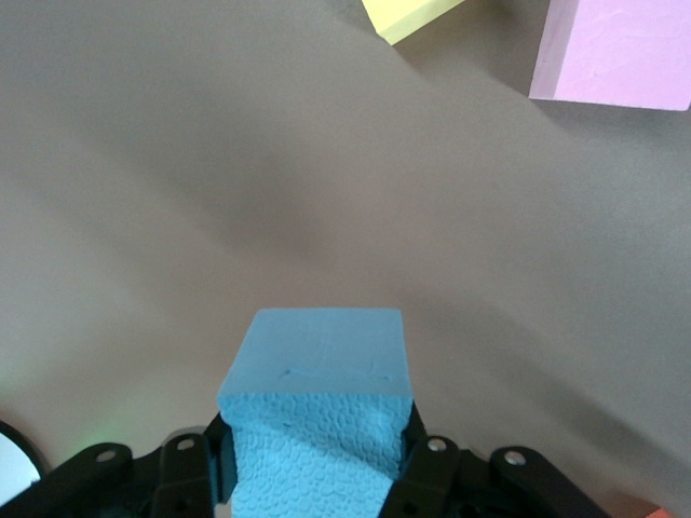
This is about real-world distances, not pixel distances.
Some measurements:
The estimated distance from the spot at pixel (612, 213) to the spot at pixel (222, 353) is 32.6 centimeters.
The 3D distance between the spot at pixel (186, 290) and the spot at pixel (364, 276) comes to 15.7 centimeters.
In terms of distance to the camera, between the spot at pixel (186, 290) and the spot at pixel (419, 503) the larger belongs to the spot at pixel (186, 290).
The spot at pixel (486, 447) lies at roughly 36.1 centimeters from the camera.
Looking through the camera, the spot at pixel (427, 91) is about 26.4 centimeters away.
The extra depth of the spot at pixel (364, 276) over the spot at pixel (612, 213) is 5.1 centimeters.
